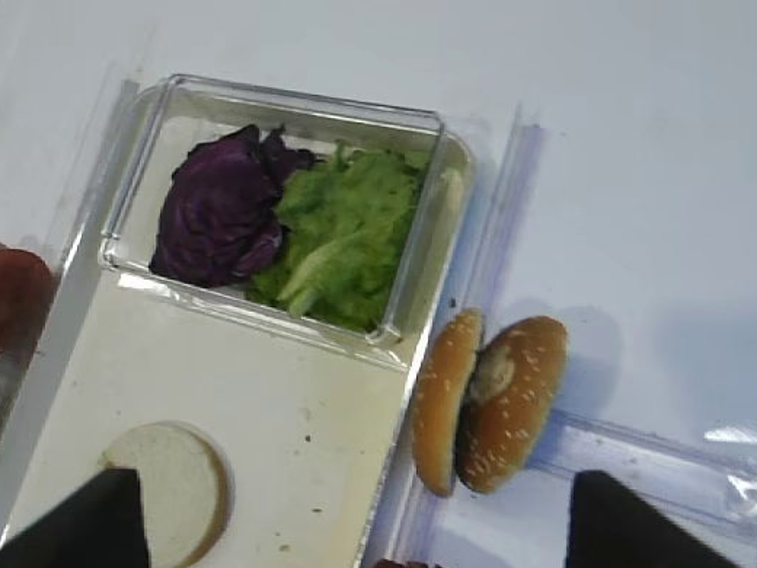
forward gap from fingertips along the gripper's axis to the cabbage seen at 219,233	326 millimetres
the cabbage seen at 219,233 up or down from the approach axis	down
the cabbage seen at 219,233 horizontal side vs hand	left
